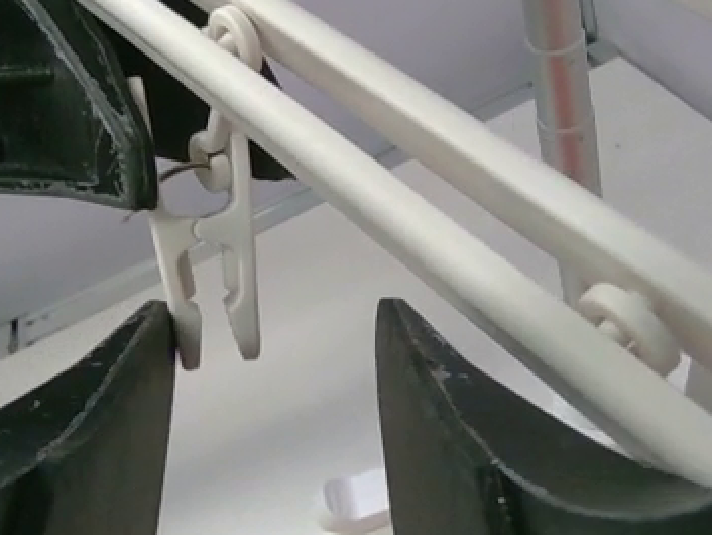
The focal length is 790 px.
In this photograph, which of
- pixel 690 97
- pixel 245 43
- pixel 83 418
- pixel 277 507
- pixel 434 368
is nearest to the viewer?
pixel 83 418

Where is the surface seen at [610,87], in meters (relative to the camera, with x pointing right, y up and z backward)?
(0.229, 0.163, -0.723)

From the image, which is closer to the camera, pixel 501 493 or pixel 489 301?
pixel 501 493

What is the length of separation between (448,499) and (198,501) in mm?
513

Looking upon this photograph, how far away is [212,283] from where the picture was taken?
711 mm

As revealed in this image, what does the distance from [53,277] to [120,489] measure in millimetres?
787

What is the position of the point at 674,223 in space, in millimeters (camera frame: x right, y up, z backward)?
(234, 34, -600)

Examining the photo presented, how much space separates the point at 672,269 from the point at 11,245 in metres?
0.789

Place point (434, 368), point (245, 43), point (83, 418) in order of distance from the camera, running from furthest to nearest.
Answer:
point (245, 43), point (434, 368), point (83, 418)

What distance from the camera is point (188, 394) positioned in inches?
24.97

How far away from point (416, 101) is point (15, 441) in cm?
7.0

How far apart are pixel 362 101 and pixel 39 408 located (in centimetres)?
6.4

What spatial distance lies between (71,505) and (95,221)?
765 millimetres

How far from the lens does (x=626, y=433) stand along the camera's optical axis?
96 mm

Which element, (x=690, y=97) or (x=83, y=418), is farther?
(x=690, y=97)

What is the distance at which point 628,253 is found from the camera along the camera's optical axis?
0.102 metres

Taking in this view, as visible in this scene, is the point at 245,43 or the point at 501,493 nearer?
the point at 501,493

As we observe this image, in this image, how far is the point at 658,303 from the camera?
3.99 inches

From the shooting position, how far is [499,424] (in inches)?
3.58

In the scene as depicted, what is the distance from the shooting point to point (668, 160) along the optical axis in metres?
0.643

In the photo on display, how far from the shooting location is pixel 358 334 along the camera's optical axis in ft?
2.043

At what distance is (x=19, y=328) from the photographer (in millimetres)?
780

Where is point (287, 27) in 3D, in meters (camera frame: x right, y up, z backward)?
(-0.011, 0.038, -0.123)
